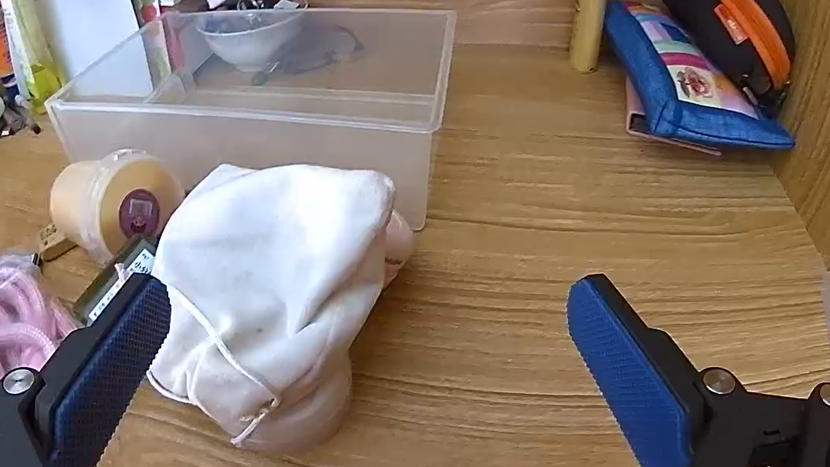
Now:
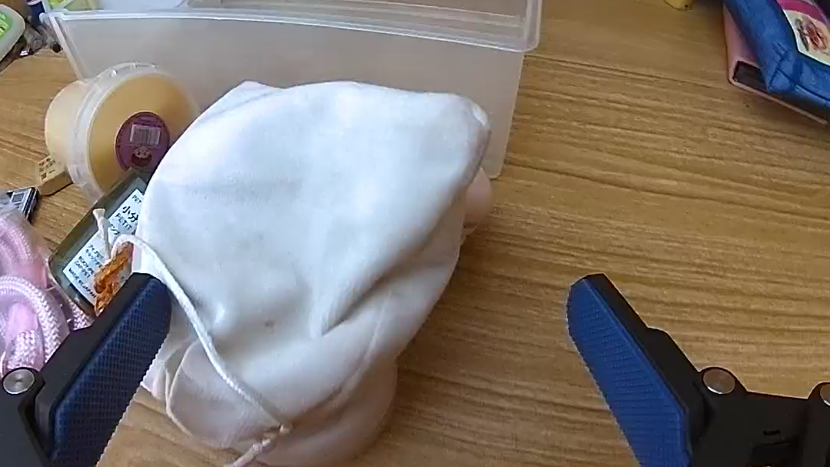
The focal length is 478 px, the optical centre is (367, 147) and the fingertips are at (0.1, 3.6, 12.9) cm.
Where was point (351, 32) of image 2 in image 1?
[298, 124]
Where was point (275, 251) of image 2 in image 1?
[259, 281]
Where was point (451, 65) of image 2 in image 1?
[375, 146]
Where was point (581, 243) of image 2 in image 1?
[491, 273]
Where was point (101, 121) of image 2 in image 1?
[108, 197]
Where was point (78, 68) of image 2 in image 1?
[69, 151]
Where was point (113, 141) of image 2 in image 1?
[117, 213]
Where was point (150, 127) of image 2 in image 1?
[144, 201]
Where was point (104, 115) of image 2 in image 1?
[110, 191]
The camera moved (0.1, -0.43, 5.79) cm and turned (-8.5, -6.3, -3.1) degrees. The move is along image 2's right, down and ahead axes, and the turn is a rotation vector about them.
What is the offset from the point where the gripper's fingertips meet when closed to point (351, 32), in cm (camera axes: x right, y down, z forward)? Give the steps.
Same point in image 1: (298, 124)
Lens distortion: too large to triangulate
Estimated depth ≈ 17.6 cm
Right of the camera = (x - centre x) * depth / focal length = (351 - 367) * 17.6 / 478 = -0.6 cm
Down from the camera = (y - centre y) * depth / focal length = (32 - 147) * 17.6 / 478 = -4.2 cm
From the fingertips = (right, down, depth) - fingertips = (-0.6, -4.2, 17.6) - (0.1, 3.6, 12.9) = (-0.7, -7.8, 4.7) cm
Between the fingers? no
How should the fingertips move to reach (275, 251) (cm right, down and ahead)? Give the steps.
Same point in image 1: (259, 281)
Lens distortion: too large to triangulate
Estimated depth ≈ 11.1 cm
Right of the camera = (x - centre x) * depth / focal length = (275 - 367) * 11.1 / 478 = -2.1 cm
Down from the camera = (y - centre y) * depth / focal length = (251 - 147) * 11.1 / 478 = 2.4 cm
From the fingertips = (right, down, depth) - fingertips = (-2.1, 2.4, 11.1) - (0.1, 3.6, 12.9) = (-2.2, -1.2, -1.8) cm
Between the fingers? maybe
